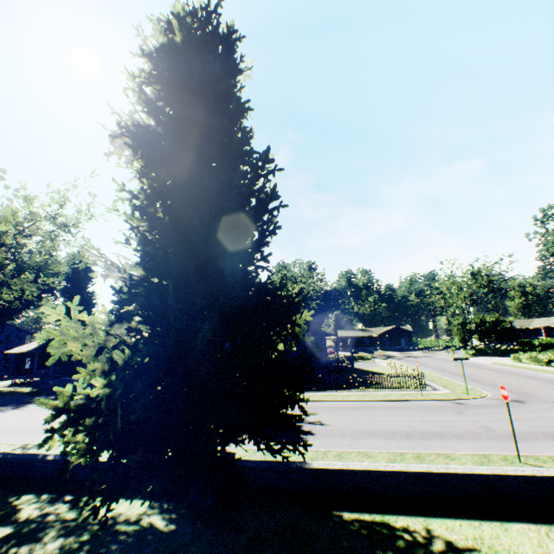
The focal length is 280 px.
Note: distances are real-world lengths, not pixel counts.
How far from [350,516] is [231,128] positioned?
36.4 ft

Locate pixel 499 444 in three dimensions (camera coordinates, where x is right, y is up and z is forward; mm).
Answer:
(8467, -6387, 10562)

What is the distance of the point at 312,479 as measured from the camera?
7.68 metres

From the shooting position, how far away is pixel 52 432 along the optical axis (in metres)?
5.30

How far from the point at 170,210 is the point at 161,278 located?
6.12 feet

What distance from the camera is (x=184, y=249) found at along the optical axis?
6.72 metres

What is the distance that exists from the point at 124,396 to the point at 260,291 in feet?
14.3

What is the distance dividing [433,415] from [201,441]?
46.9 ft

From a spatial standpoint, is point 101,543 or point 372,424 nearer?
point 101,543

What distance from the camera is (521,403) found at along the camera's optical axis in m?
16.0

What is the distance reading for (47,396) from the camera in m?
26.9

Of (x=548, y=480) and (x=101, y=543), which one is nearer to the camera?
(x=101, y=543)

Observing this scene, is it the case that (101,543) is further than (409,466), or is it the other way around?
(409,466)

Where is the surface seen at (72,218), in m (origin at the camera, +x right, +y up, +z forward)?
(-15.08, 4.30, 20.41)

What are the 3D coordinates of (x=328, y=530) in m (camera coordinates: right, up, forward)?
(1.17, -5.76, 6.30)

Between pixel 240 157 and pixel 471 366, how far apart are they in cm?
3881

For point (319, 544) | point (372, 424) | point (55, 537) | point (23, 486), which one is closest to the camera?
point (319, 544)

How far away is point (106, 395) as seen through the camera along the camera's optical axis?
5.03 metres

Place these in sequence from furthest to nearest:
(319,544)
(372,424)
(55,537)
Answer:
(372,424) > (55,537) > (319,544)

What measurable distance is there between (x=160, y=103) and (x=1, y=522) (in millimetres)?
13007

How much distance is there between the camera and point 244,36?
9117 millimetres

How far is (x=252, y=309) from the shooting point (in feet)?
23.2

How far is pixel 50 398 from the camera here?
82.8ft
